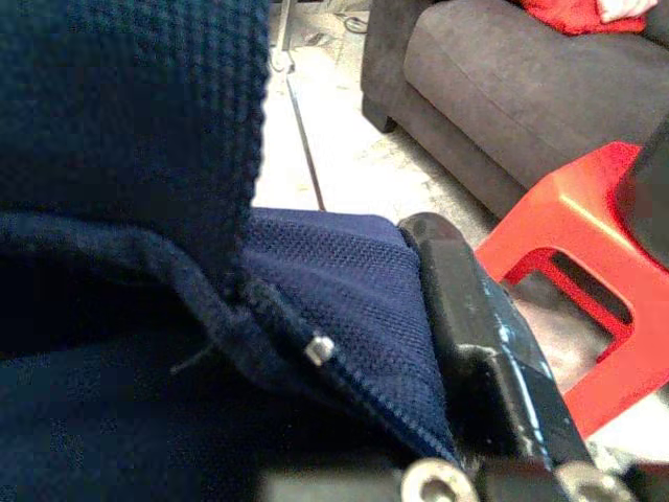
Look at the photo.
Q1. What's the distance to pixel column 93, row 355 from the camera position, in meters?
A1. 0.078 m

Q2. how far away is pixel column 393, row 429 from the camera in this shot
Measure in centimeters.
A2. 5.3 cm

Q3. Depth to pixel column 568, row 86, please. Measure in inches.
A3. 26.8 in

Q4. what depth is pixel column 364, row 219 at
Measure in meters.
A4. 0.078 m

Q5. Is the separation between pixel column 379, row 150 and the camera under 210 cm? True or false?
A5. True

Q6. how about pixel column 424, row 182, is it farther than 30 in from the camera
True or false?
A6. True

